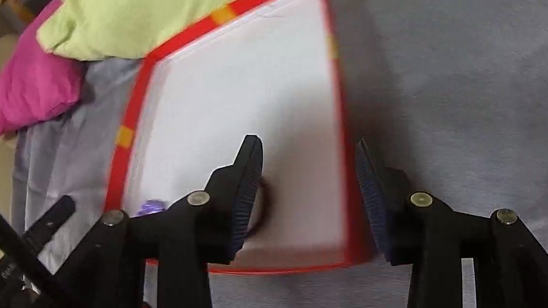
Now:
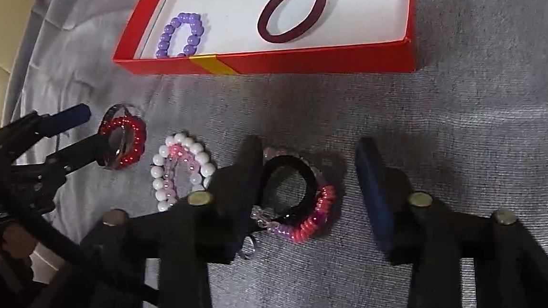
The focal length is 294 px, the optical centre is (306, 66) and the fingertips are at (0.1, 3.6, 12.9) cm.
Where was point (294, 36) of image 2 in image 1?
[258, 227]
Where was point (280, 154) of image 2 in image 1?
out of view
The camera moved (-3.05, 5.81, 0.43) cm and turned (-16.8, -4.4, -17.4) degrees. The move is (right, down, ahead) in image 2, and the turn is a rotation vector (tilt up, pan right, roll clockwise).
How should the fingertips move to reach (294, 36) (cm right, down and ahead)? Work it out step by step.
Match in image 1: (258, 227)
Lens distortion: too large to triangulate
Depth by eye ≈ 19.1 cm
Right of the camera = (x − centre x) × depth / focal length = (294 − 306) × 19.1 / 294 = -0.8 cm
Down from the camera = (y − centre y) × depth / focal length = (36 − 66) × 19.1 / 294 = -1.9 cm
From the fingertips = (right, down, depth) − fingertips = (-0.8, -1.9, 19.1) − (0.1, 3.6, 12.9) = (-0.9, -5.5, 6.2) cm
Between the fingers? no
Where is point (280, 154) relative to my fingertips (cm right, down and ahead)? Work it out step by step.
Match in image 1: out of view, so can't triangulate
Depth by eye ≈ 16.2 cm
Right of the camera ≈ -1.5 cm
Down from the camera ≈ 5.0 cm
From the fingertips = (right, down, depth) − fingertips = (-1.5, 5.0, 16.2) − (0.1, 3.6, 12.9) = (-1.6, 1.4, 3.3) cm
Between the fingers? no
